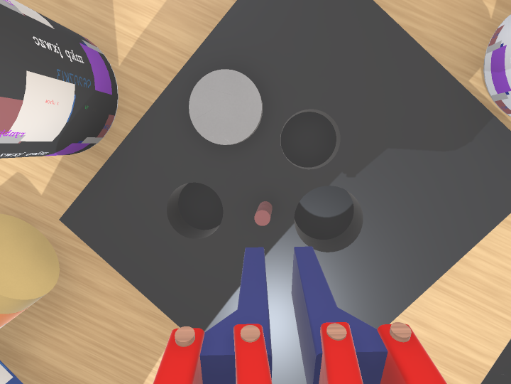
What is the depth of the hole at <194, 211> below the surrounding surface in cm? 2.0 cm.
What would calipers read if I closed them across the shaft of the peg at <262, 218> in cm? 0.7 cm.
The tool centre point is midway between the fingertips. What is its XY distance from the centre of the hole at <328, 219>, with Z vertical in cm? 2.5 cm.
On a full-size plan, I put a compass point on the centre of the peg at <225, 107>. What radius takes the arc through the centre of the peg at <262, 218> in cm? 5.4 cm.
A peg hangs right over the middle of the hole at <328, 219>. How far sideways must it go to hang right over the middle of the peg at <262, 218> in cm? 3.3 cm.
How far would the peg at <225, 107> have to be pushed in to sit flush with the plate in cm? 0.6 cm.
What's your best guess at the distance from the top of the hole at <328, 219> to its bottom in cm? 2.4 cm.
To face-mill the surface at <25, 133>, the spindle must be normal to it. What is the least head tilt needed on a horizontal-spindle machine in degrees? 0°.
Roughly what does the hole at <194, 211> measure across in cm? 3.0 cm.
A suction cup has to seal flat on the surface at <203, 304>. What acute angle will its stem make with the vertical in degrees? 0°.
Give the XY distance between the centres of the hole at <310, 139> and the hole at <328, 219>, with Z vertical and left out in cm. 4.1 cm.
